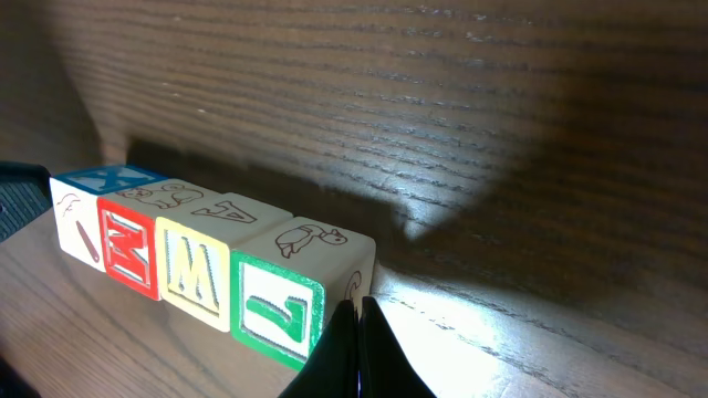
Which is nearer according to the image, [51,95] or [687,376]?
[687,376]

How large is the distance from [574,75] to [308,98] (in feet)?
0.226

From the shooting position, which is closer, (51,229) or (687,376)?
(687,376)

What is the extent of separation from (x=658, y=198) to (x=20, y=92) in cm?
26.5

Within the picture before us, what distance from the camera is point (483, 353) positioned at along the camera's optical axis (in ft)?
0.336

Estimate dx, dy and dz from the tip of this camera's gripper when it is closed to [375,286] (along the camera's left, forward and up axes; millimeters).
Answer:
(-8, 19, 7)

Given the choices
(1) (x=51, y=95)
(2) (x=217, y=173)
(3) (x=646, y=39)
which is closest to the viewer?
(3) (x=646, y=39)

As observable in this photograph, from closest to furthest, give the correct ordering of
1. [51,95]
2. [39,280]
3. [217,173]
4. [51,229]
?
[217,173], [51,95], [51,229], [39,280]

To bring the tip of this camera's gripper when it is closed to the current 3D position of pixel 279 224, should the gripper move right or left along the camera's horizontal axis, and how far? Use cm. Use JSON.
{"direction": "left", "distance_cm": 2.2}

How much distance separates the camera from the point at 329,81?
4.08 inches

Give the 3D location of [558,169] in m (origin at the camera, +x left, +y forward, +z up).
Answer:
(-0.048, 0.083, 0.006)

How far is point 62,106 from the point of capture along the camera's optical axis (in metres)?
0.169

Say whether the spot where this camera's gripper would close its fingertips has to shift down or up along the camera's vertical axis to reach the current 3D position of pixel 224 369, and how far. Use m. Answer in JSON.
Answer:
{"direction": "down", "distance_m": 0.043}

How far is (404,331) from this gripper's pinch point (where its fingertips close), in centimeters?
2.6

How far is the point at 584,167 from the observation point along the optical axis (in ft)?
0.264

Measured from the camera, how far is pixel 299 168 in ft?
0.379

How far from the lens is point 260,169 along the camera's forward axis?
0.405ft

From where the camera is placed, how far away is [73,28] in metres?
0.152

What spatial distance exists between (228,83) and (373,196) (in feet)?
0.206

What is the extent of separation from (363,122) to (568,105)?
0.050 metres

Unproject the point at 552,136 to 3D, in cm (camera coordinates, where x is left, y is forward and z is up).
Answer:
(-4.6, 8.2, 1.4)

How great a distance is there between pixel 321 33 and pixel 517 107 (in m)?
0.056

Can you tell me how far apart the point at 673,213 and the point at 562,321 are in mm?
35

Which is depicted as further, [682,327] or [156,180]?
[156,180]

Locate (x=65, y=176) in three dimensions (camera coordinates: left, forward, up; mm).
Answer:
(102, 128, 8)

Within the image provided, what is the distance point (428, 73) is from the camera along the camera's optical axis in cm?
9.1

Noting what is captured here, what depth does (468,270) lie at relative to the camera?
98 mm
